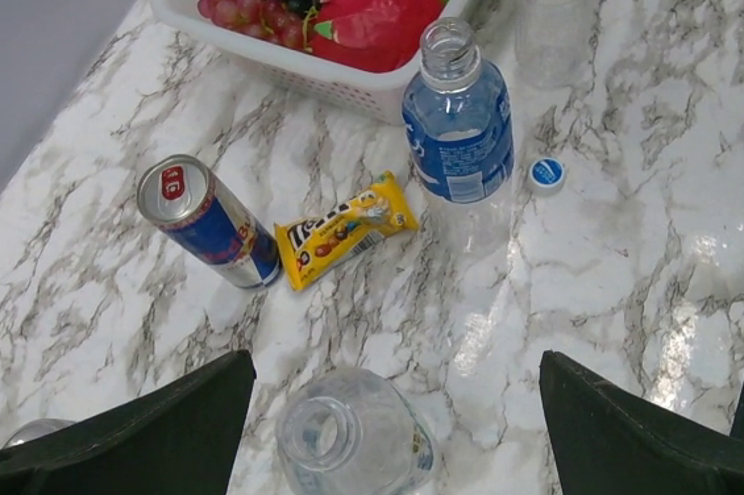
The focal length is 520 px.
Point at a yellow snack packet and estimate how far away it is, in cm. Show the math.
Location: (314, 245)
Opposite edges: (281, 260), (404, 200)
Size in the image = sqrt((404 - 281)^2 + (260 - 200)^2) = 137 px
Physical size: about 11.6 cm
Distance from the camera = focal length * physical size / size in the image = 520 * 11.6 / 137 = 44.0 cm
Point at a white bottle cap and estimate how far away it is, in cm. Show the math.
Location: (545, 173)
Opposite edges: (547, 158), (547, 194)
Size in the image = 194 - 158 = 36 px
Physical size: about 3.0 cm
Distance from the camera = focal length * physical size / size in the image = 520 * 3.0 / 36 = 43.3 cm
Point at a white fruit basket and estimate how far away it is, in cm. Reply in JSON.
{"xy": [364, 87], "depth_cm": 37.7}
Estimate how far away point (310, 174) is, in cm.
48.2
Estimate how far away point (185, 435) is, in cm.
10.8
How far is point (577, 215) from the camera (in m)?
0.432
